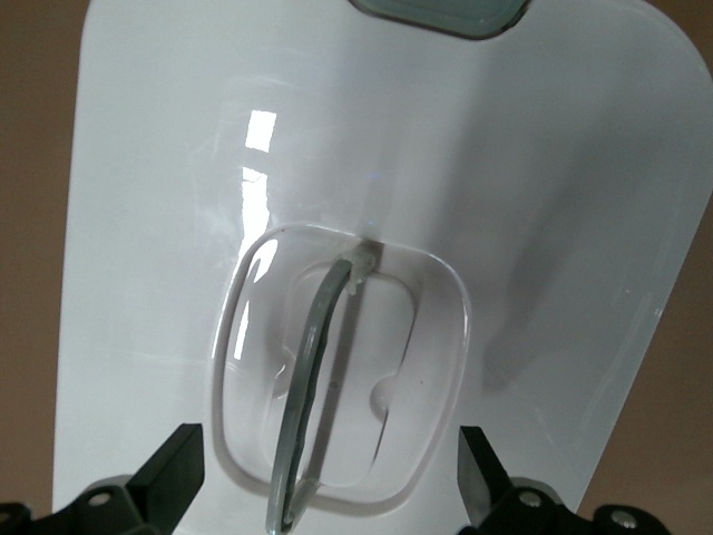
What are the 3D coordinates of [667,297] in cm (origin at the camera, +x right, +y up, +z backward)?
(12.3, -1.0, -17.1)

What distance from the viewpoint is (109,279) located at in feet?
0.588

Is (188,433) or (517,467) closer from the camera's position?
(188,433)

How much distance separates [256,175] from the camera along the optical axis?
0.167 m

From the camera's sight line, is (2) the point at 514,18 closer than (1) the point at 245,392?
Yes

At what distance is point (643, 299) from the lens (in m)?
0.172

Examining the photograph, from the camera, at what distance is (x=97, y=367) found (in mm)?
189

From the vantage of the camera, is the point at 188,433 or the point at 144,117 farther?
the point at 144,117

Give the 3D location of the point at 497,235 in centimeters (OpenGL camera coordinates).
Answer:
(5.3, 1.4, -16.8)

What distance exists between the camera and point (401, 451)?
0.194 meters

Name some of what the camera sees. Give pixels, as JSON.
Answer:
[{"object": "clear recessed handle", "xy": [313, 385]}]

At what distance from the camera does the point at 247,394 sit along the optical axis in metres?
0.190

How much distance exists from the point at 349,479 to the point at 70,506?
0.402ft

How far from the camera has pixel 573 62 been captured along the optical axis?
151 mm

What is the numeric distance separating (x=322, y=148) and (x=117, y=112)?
79mm

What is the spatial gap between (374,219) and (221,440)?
0.402 feet

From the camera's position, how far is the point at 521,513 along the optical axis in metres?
0.099

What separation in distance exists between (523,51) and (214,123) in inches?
4.53
